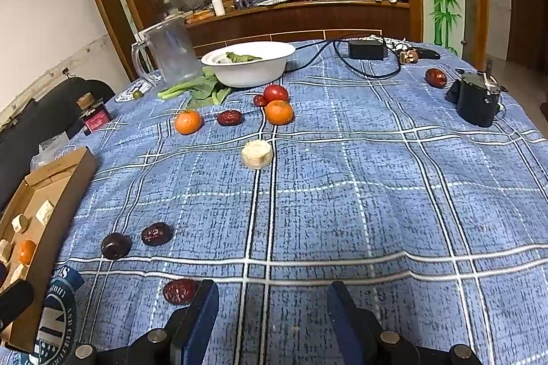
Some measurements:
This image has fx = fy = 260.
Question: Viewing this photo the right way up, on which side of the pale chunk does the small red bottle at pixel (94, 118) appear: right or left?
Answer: left

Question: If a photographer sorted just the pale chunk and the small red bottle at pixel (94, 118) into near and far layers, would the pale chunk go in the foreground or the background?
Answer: the foreground

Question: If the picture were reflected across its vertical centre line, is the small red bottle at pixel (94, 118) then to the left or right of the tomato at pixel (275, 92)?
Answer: right

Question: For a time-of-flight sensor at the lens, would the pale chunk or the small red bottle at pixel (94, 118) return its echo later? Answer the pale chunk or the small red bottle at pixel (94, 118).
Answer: the small red bottle

